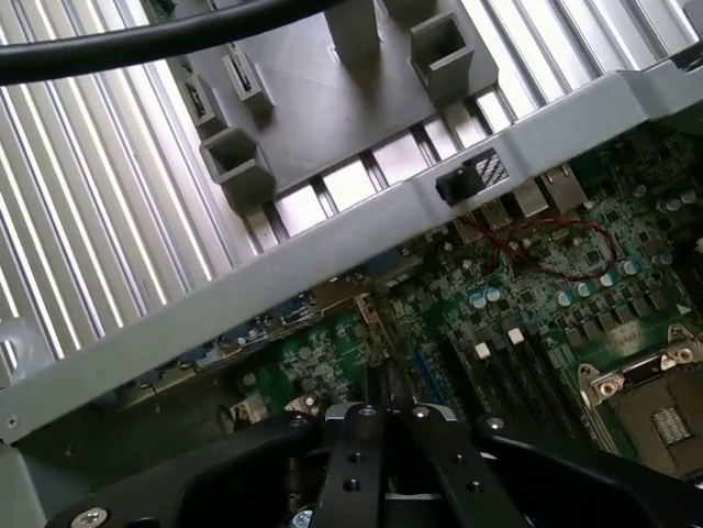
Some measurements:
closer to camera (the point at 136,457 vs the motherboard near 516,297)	the point at 136,457
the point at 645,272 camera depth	25.3 cm
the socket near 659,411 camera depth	24.7 cm
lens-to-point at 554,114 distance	12.1 cm
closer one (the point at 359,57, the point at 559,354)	the point at 559,354
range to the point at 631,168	25.8 cm
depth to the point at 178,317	13.5 cm
